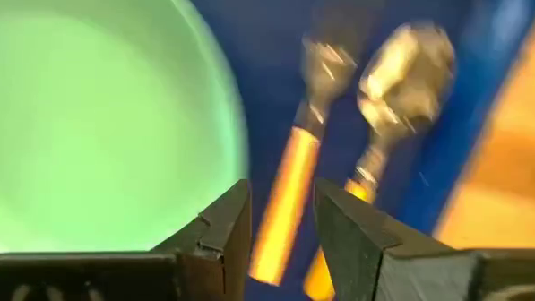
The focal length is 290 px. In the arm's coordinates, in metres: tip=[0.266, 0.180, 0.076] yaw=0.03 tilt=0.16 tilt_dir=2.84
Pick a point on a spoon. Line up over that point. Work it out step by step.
Spoon: pixel (406, 64)
Spot straight below the gripper: (293, 131)
Error right in the image ≈ 0.062 m
Error up in the image ≈ 0.043 m
Image right, in the arm's axes = (cos(yaw), sin(yaw)) = (cos(0.03), sin(0.03)) = (1.000, 0.030)
Image up, in the arm's axes = (-sin(yaw), cos(yaw)) = (-0.030, 1.000)
Move = error right × image right + error up × image up = 0.062 × (1.000, 0.030) + 0.043 × (-0.030, 1.000) = (0.061, 0.045) m
New position = tip + move = (0.266, 0.180) + (0.061, 0.045) = (0.327, 0.225) m
Distance to move = √(0.061² + 0.045²) = 0.076 m
Already lined up (within 0.02 m)? 0.076 ≥ 0.02, so no
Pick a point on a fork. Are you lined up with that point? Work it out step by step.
Fork: pixel (325, 55)
Spot straight below the gripper: (293, 131)
Error right in the image ≈ 0.017 m
Error up in the image ≈ 0.047 m
Image right, in the arm's axes = (cos(yaw), sin(yaw)) = (cos(0.03), sin(0.03)) = (1.000, 0.030)
Image up, in the arm's axes = (-sin(yaw), cos(yaw)) = (-0.030, 1.000)
Move = error right × image right + error up × image up = 0.017 × (1.000, 0.030) + 0.047 × (-0.030, 1.000) = (0.016, 0.048) m
New position = tip + move = (0.266, 0.180) + (0.016, 0.048) = (0.282, 0.228) m
Distance to move = √(0.016² + 0.048²) = 0.051 m
Lined up (within 0.02 m)? 0.051 ≥ 0.02, so no
